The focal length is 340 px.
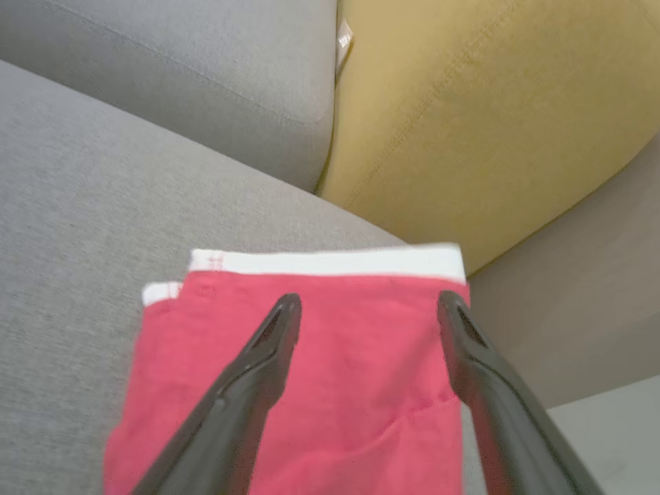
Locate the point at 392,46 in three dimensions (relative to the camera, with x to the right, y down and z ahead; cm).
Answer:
(8.6, -27.5, 47.8)

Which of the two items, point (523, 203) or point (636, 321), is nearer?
point (636, 321)

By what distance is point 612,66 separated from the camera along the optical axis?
12.96 inches

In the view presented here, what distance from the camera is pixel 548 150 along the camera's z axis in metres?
0.394

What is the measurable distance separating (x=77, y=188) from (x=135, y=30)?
0.287 m

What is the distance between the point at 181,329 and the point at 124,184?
0.124m

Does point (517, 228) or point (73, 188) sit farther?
point (517, 228)

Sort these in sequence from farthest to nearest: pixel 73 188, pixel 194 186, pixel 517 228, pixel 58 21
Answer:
pixel 517 228
pixel 58 21
pixel 194 186
pixel 73 188

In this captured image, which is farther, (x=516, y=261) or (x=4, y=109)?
(x=516, y=261)

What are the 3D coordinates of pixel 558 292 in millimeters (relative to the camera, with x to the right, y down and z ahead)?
(325, 63, 447)

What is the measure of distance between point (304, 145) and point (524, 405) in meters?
0.490

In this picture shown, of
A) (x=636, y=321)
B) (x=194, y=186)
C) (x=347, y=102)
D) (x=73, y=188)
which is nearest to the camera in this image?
(x=73, y=188)

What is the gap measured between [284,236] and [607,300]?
0.404m

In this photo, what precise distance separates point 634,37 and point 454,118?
0.192 metres

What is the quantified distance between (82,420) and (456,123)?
40.7 centimetres

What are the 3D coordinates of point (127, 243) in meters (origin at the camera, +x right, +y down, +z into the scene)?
(-0.121, -0.002, 0.215)

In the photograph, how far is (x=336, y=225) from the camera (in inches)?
13.22

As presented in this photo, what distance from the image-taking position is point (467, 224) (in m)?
0.489

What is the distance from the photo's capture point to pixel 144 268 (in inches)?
8.28

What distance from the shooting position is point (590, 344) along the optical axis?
0.389 metres

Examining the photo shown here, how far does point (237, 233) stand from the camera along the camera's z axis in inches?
10.38

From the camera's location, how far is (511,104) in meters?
0.361

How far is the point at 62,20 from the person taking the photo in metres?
0.388
